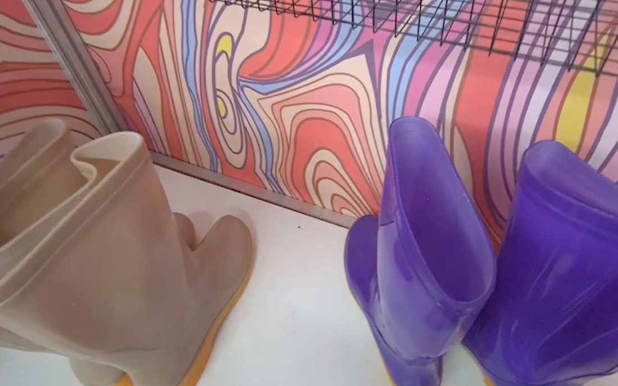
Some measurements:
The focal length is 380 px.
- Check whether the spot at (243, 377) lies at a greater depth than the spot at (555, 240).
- Yes
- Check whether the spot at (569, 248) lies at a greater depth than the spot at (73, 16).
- No
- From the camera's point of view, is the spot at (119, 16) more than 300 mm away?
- Yes
